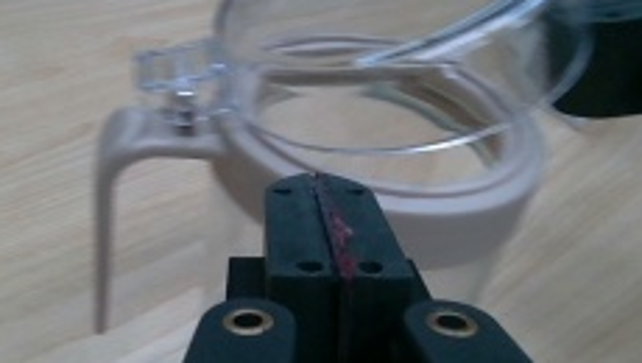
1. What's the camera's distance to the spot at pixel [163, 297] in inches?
8.2 in.
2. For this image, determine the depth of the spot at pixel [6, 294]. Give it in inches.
7.7 in.
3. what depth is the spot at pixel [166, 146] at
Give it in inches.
5.0 in.
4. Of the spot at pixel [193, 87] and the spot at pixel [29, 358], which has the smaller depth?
The spot at pixel [193, 87].
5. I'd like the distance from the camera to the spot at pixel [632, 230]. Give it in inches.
11.3 in.
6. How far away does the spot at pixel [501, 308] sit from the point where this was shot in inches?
9.2 in.
